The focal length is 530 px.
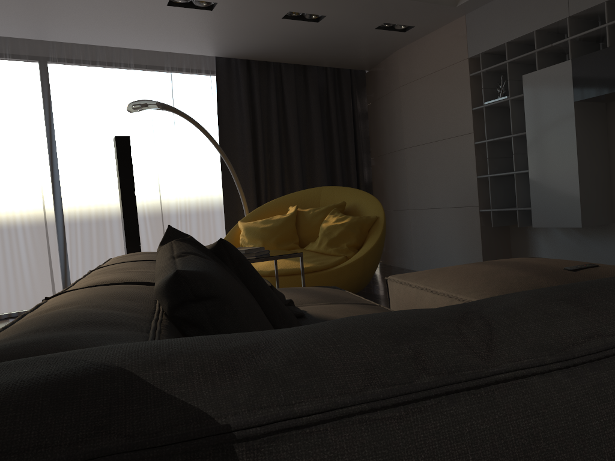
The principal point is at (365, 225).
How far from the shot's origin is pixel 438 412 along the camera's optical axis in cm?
44

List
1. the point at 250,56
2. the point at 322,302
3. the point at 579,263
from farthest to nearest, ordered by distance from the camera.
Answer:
the point at 250,56 → the point at 579,263 → the point at 322,302

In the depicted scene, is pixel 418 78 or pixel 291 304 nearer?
pixel 291 304

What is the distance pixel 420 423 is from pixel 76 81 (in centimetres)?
590

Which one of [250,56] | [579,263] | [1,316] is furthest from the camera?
[250,56]

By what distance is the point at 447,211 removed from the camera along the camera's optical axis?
214 inches

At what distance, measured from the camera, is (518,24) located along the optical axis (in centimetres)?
441

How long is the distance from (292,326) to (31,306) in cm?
479

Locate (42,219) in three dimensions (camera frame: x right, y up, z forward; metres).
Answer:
(-3.13, 0.06, 5.13)

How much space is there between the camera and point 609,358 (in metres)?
0.51

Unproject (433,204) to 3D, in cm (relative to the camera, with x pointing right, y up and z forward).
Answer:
(73, 22, 563)

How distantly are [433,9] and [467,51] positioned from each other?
0.51m

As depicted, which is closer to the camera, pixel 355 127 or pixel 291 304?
pixel 291 304

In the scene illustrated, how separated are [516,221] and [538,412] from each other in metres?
4.76

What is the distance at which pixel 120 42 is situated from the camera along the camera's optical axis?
4968 millimetres

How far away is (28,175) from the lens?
199 inches

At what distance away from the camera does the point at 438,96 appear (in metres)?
5.39

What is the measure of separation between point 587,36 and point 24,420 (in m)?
4.34

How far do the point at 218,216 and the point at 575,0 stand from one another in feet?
14.0

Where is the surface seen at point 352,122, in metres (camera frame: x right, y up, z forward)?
(-0.17, 1.31, 6.73)

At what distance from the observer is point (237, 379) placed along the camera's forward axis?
1.41 ft

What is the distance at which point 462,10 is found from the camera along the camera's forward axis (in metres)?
4.83

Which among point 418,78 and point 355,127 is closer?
point 418,78
